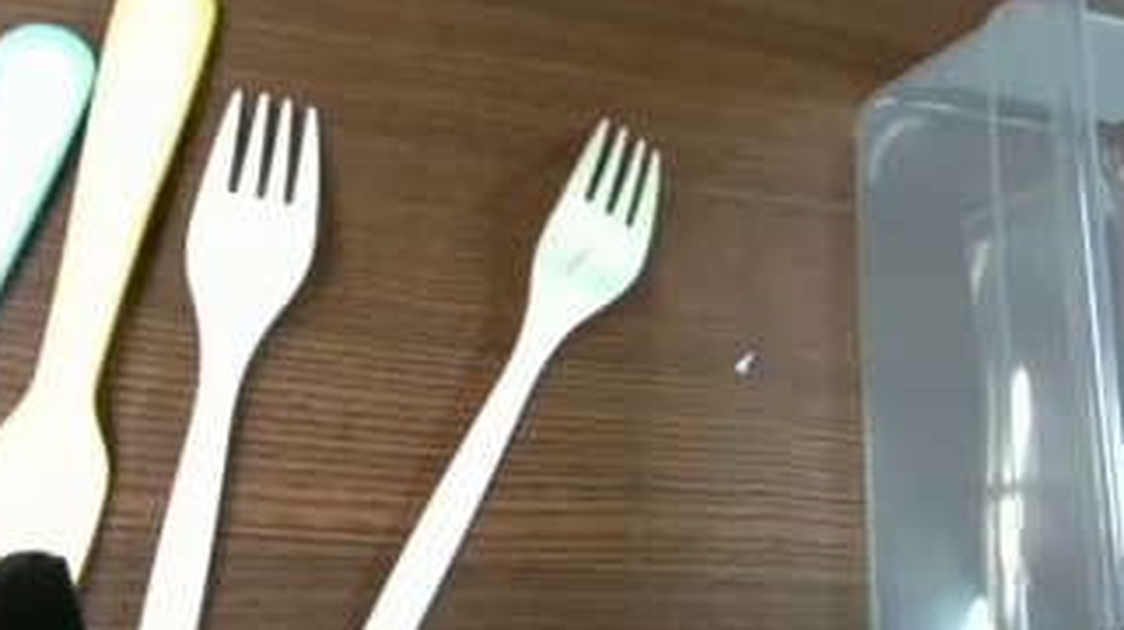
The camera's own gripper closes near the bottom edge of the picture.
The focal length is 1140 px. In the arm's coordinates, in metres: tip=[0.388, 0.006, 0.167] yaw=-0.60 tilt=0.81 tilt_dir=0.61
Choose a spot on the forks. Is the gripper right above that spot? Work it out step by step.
Forks: pixel (218, 383)
Where the gripper would land: (341, 570)
Gap right in the picture ~ -0.030 m
Gap up in the picture ~ 0.039 m
Picture right, in the arm's axes = (cos(yaw), sin(yaw)) = (cos(-0.60), sin(-0.60)) = (0.825, -0.565)
Picture up, in the arm's axes = (-sin(yaw), cos(yaw)) = (0.565, 0.825)
Move = gap right * picture right + gap up * picture up = -0.030 * (0.825, -0.565) + 0.039 * (0.565, 0.825) = (-0.003, 0.049) m
Target = tip + move = (0.388, 0.006) + (-0.003, 0.049) = (0.385, 0.055) m
Distance to move = sqrt((-0.003)**2 + 0.049**2) = 0.049 m
Lined up (within 0.02 m)? 0.049 >= 0.02, so no
